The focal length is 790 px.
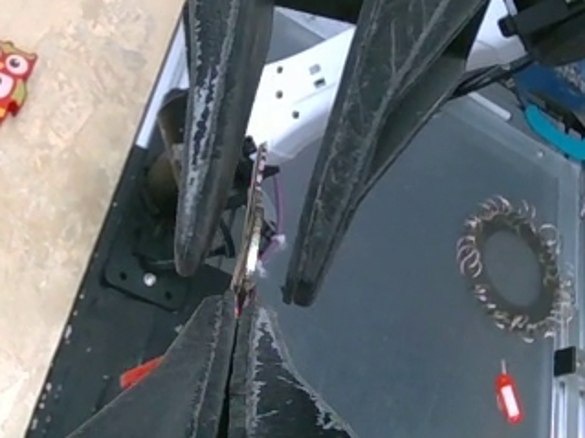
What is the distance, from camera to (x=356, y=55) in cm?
13.9

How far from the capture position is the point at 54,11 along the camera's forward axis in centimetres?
68.7

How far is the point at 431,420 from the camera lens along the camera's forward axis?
0.750 m

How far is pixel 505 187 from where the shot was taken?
92.5 centimetres

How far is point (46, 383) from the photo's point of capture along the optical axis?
0.576 m

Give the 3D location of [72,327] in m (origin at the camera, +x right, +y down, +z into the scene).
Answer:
(-0.167, 0.081, 0.597)

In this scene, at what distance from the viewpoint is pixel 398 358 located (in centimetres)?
75.3

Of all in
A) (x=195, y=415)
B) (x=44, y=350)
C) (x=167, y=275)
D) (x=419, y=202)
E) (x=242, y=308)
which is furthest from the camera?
(x=419, y=202)

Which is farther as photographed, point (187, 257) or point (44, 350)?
point (44, 350)

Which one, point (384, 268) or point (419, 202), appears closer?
point (384, 268)

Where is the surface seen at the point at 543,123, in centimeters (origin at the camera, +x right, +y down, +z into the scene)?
(32.2, -12.3, 101.2)

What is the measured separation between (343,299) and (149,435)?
66.2 cm

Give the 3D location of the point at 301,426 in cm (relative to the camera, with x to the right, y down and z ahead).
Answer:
(0.1, 2.3, 8.8)

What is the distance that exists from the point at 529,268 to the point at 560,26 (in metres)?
0.474

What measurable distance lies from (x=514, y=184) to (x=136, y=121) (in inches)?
18.54

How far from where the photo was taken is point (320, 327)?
715 millimetres

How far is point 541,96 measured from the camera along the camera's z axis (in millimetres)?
1037

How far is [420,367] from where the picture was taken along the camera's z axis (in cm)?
76.3

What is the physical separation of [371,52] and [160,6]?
657mm

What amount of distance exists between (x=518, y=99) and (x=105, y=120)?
0.558 m

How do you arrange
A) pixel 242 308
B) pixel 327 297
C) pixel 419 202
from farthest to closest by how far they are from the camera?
pixel 419 202 → pixel 327 297 → pixel 242 308

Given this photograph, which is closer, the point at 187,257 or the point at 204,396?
the point at 204,396

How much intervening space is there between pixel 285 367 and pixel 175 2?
707 millimetres
